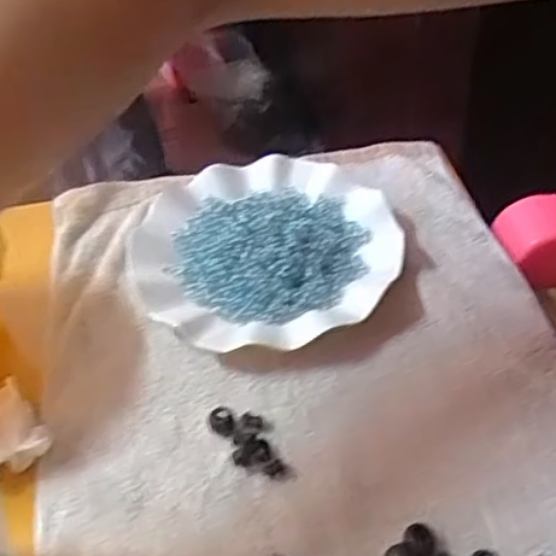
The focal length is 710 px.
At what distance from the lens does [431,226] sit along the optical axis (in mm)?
522

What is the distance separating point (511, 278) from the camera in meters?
0.48

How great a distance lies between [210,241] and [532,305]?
0.22 meters

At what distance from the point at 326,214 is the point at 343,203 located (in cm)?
1.8

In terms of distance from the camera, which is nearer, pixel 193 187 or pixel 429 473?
pixel 429 473

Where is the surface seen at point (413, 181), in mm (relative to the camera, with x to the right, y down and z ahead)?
(106, -76, 560)

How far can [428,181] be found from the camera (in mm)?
558

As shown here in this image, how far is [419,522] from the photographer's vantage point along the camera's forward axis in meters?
0.36

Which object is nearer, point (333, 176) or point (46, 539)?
point (46, 539)

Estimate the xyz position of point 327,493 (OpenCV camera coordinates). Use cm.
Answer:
(2.6, 11.3, 38.0)

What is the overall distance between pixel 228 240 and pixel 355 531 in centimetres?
20.6

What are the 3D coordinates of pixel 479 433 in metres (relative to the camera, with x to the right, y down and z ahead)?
(0.112, 0.086, 0.402)

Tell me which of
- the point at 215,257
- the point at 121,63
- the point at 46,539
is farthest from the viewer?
the point at 215,257

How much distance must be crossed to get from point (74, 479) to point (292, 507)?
0.395 feet

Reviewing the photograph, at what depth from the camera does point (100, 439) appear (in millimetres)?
409

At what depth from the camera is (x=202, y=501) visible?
382mm

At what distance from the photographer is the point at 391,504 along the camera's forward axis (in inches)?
14.68

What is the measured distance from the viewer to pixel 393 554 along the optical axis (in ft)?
1.14

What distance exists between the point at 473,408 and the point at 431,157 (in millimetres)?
239

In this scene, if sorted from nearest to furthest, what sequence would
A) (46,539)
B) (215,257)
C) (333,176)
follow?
(46,539) < (215,257) < (333,176)

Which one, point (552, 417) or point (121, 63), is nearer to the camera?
point (121, 63)

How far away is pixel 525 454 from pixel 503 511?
3.7 centimetres

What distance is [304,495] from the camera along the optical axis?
14.97 inches
